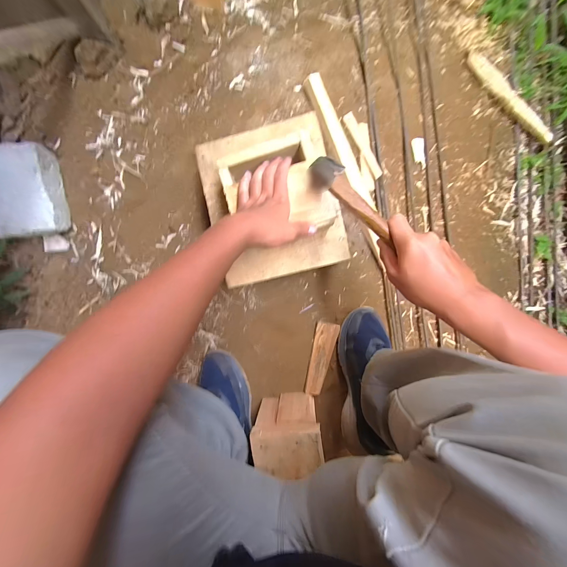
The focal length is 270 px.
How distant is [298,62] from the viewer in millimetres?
572

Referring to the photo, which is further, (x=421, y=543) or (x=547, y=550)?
(x=421, y=543)

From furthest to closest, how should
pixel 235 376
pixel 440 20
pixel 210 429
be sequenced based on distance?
pixel 440 20
pixel 235 376
pixel 210 429

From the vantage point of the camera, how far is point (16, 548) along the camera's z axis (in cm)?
11.6

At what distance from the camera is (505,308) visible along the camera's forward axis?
0.895 ft

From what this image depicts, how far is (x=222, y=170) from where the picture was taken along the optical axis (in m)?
0.42

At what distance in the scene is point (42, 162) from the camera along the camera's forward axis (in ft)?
2.00

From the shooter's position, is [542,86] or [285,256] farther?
[542,86]

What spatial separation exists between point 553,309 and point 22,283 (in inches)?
50.34

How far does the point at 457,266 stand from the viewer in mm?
305

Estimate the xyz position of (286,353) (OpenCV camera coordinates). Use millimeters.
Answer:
(6, 152, 577)

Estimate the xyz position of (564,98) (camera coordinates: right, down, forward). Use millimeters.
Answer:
(669, -441, 634)

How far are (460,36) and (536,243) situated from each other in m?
0.60

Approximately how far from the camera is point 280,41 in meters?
0.58

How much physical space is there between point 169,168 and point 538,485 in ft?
2.37

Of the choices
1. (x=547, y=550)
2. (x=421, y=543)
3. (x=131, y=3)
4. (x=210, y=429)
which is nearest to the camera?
(x=547, y=550)

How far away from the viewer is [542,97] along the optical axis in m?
0.67

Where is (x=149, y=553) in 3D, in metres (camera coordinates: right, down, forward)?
(-0.116, 0.233, 0.230)

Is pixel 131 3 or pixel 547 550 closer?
pixel 547 550

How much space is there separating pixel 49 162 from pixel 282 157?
1.940ft

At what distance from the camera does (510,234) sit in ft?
2.17

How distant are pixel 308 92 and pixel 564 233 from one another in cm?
69.1

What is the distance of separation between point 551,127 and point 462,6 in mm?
414
